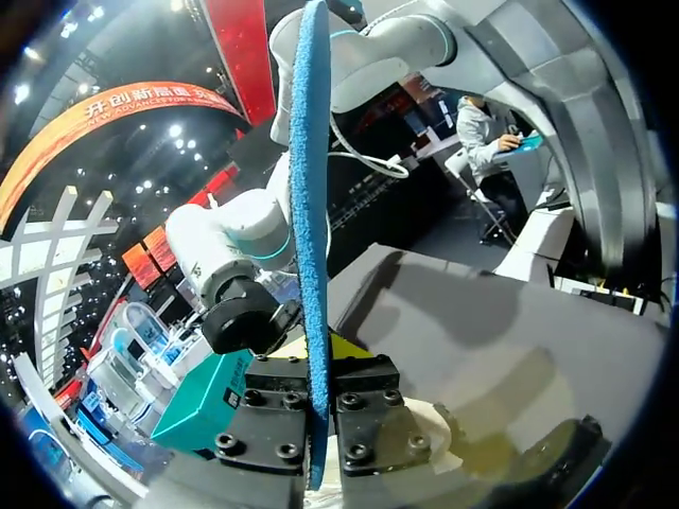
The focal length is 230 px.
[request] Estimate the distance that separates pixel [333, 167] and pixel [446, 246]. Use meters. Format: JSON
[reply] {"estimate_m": 1.43}
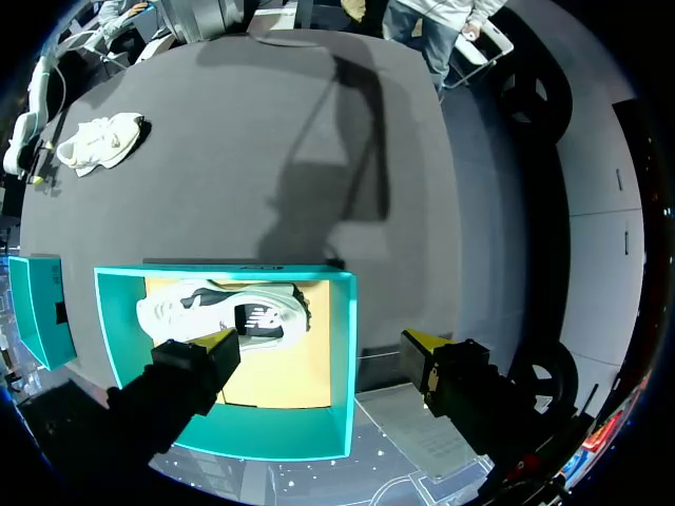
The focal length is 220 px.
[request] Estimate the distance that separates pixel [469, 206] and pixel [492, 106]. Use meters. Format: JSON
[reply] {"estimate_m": 1.26}
